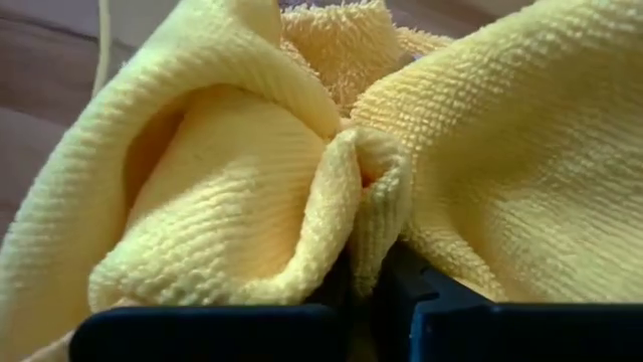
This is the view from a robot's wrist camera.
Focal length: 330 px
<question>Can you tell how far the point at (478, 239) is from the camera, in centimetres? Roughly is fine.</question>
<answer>about 9 centimetres</answer>
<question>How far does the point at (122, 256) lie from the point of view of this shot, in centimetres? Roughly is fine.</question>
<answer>about 6 centimetres</answer>
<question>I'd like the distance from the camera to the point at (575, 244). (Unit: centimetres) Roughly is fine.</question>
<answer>about 9 centimetres</answer>
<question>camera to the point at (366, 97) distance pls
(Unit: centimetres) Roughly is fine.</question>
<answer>about 10 centimetres</answer>
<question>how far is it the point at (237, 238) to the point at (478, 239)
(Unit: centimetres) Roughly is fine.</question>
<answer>about 7 centimetres</answer>
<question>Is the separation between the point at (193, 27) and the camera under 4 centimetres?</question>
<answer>no</answer>
